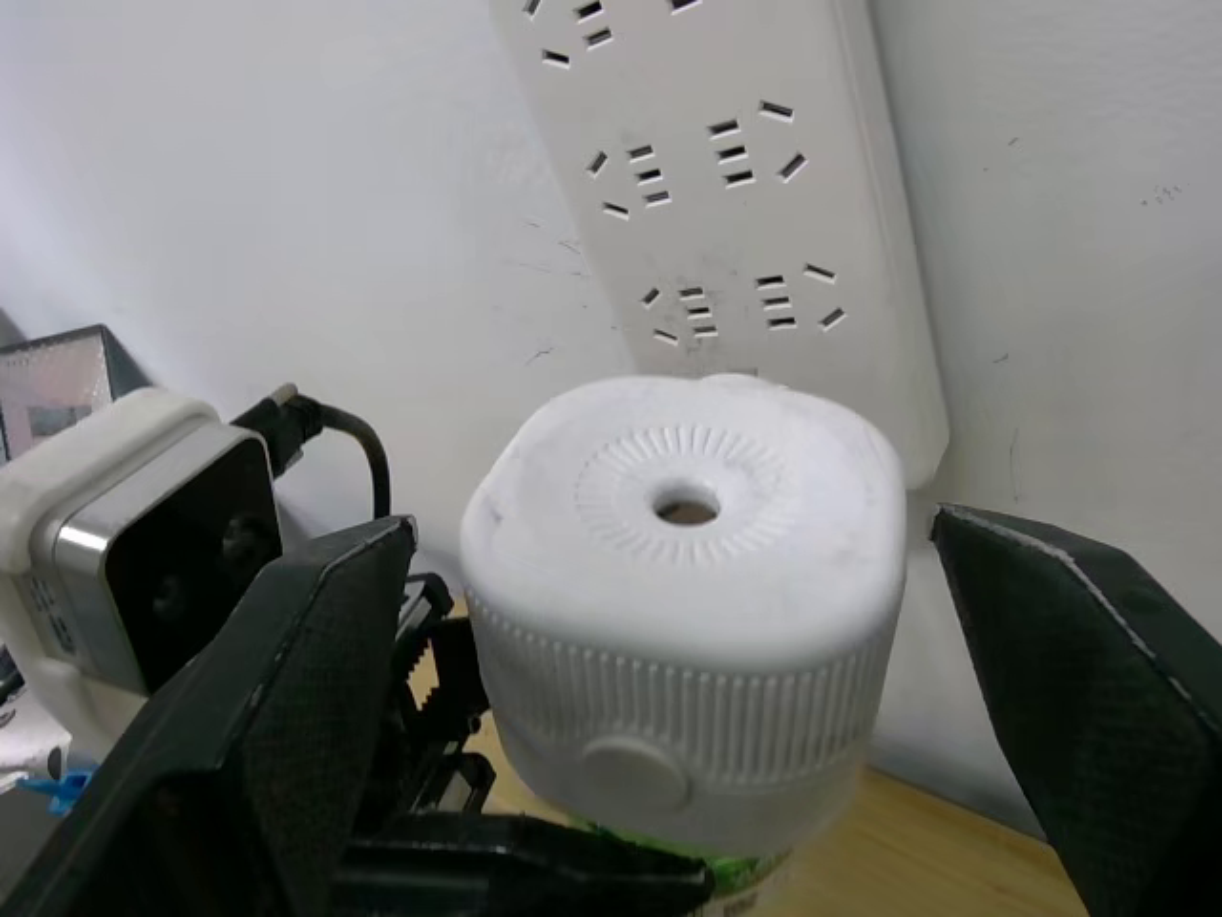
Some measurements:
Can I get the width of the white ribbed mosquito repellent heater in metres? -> 0.05 m
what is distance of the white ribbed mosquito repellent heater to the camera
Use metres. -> 0.09 m
